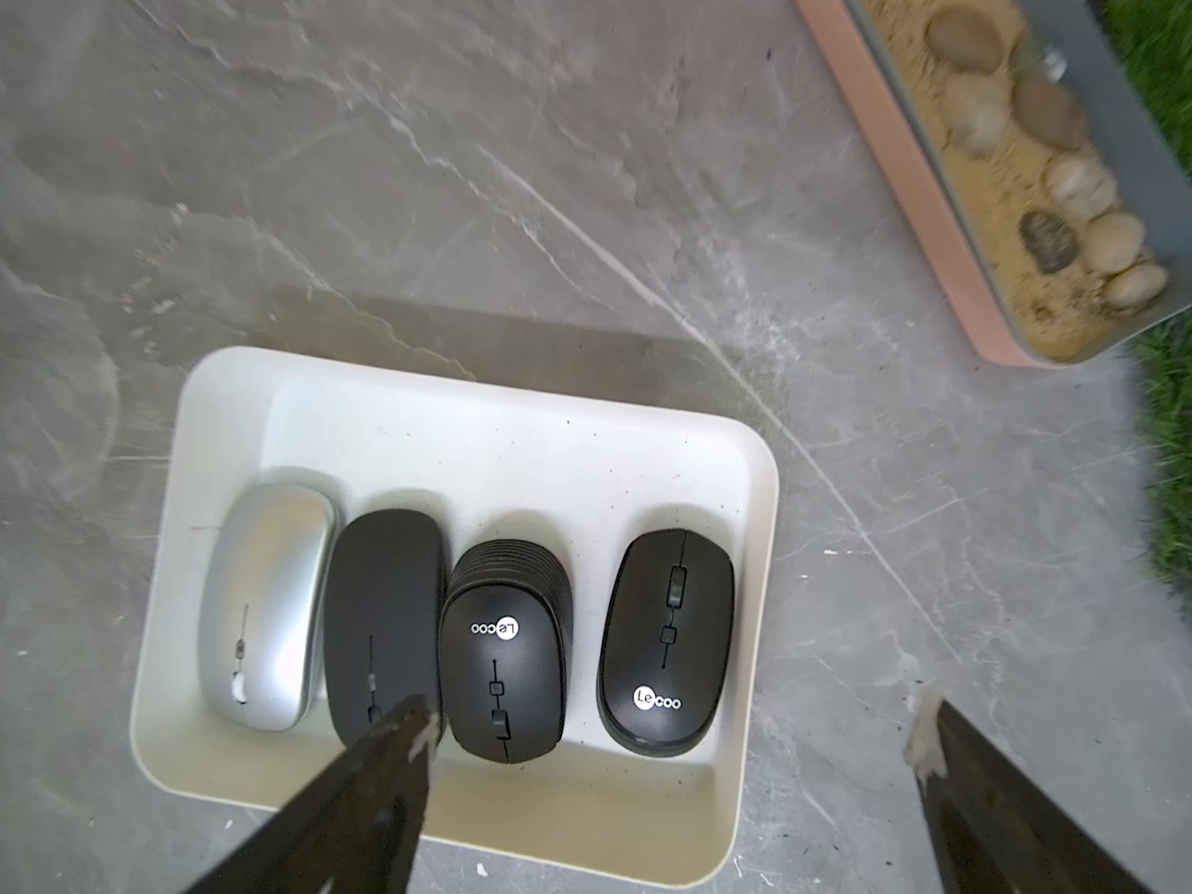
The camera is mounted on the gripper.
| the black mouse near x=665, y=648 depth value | 9 inches |
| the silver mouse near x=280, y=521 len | 5 inches |
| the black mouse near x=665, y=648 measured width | 2 inches |
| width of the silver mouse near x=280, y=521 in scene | 2 inches |
